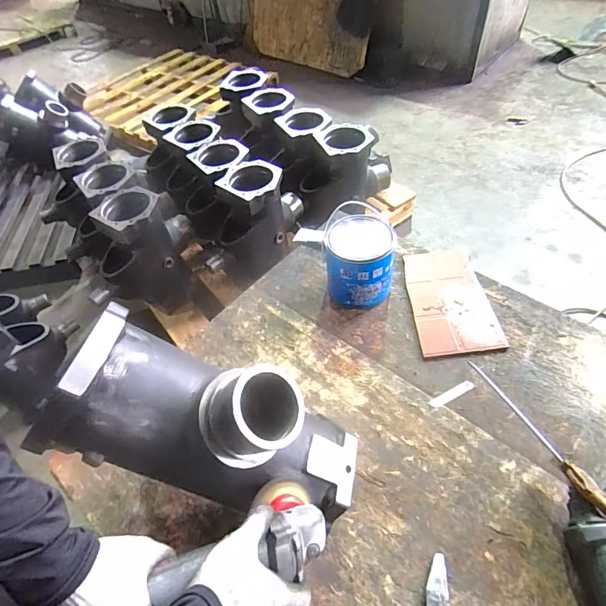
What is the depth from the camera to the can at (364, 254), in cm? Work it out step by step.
Edges: (359, 201), (359, 309)
Actual size across the line of sight: about 25.0 cm
Apparent size = 309 - 201 = 108 px
Focal length: about 400 px
Depth = focal length * actual size / apparent size = 400 * 25.0 / 108 = 92.6 cm
